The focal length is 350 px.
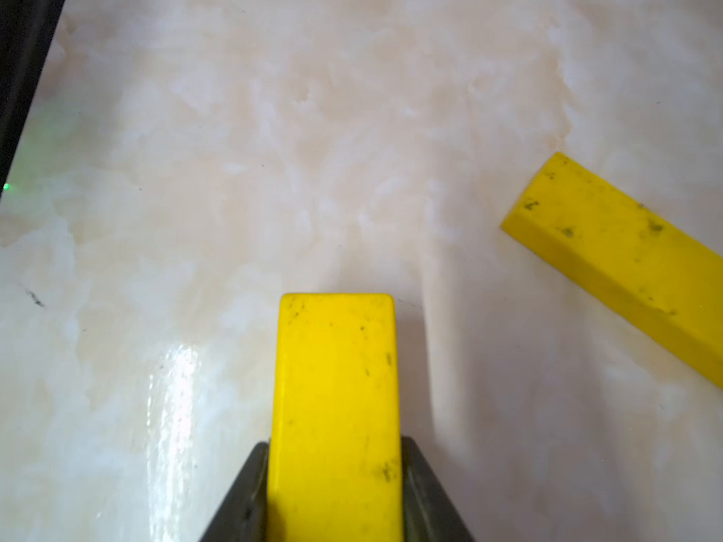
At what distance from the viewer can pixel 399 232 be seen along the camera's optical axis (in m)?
0.129

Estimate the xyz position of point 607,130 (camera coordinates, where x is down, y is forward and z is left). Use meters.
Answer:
(-0.053, 0.150, -0.100)

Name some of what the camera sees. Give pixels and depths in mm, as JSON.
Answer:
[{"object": "yellow bar", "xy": [336, 395], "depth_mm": 81}]

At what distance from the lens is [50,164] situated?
12.7cm

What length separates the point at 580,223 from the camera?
119 mm

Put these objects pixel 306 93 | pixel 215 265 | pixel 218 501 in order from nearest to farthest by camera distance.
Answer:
pixel 218 501
pixel 215 265
pixel 306 93

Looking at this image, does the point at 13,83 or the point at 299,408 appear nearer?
the point at 299,408

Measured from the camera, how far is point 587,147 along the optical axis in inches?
5.76

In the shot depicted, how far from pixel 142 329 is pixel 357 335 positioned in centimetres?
7.6

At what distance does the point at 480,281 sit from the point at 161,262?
11.2 centimetres

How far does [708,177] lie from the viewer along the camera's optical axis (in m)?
0.146

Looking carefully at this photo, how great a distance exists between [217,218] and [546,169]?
0.384ft

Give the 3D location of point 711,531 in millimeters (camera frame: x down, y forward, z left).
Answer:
(69, 110, -99)

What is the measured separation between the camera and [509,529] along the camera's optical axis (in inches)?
4.13

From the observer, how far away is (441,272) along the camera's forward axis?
12.6 centimetres

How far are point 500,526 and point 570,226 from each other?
0.087 m

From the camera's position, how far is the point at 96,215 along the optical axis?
123mm
